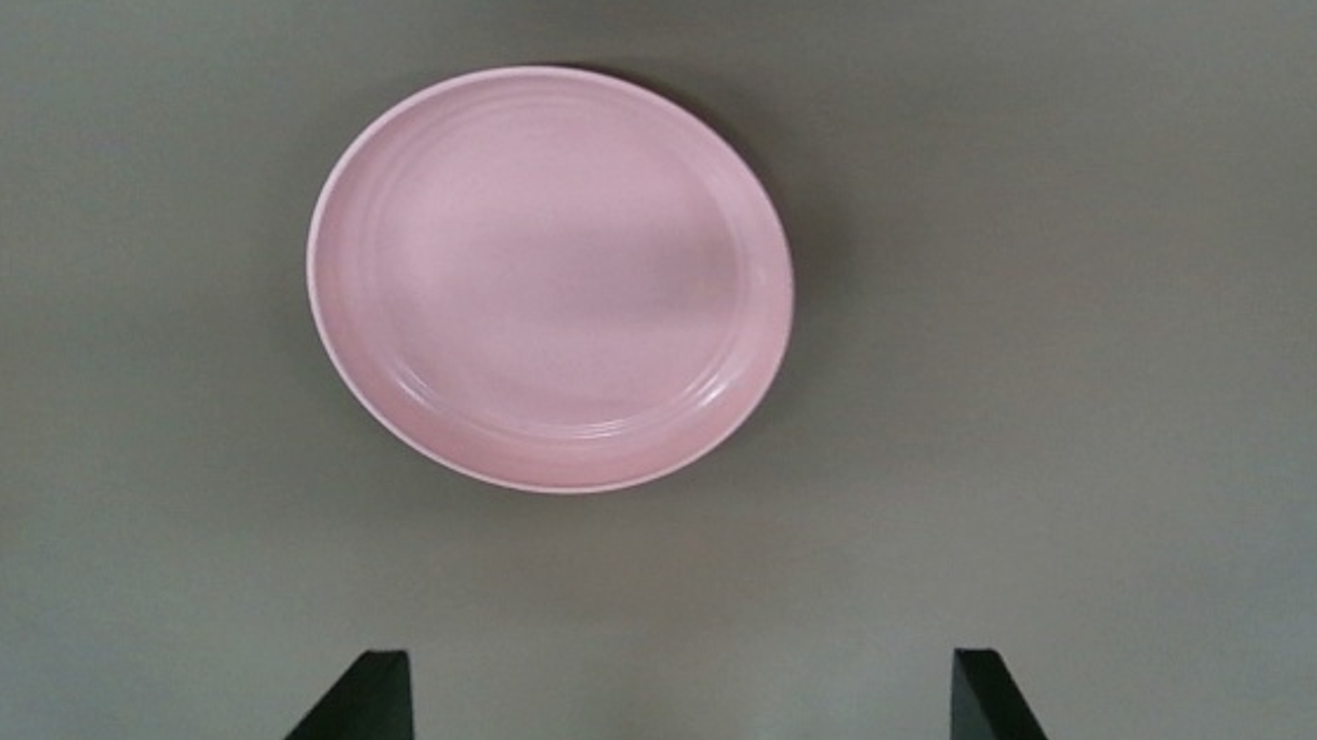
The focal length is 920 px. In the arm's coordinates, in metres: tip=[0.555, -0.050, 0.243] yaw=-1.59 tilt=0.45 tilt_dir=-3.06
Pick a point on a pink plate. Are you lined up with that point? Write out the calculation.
Pink plate: pixel (547, 276)
Where the gripper would land: (683, 174)
Gap right in the picture: about -0.061 m
Gap up in the picture: about -0.046 m
Picture right, in the arm's axes = (cos(yaw), sin(yaw)) = (cos(-1.59), sin(-1.59)) = (-0.019, -1.000)
Picture up, in the arm's axes = (-sin(yaw), cos(yaw)) = (1.000, -0.019)
Move = gap right * picture right + gap up * picture up = -0.061 * (-0.019, -1.000) + (-0.046) * (1.000, -0.019) = (-0.045, 0.062) m
New position = tip + move = (0.555, -0.050) + (-0.045, 0.062) = (0.510, 0.012) m
Distance to move = sqrt((-0.045)^2 + 0.062^2) = 0.077 m
Lined up (within 0.02 m)? 0.077 >= 0.02, so no
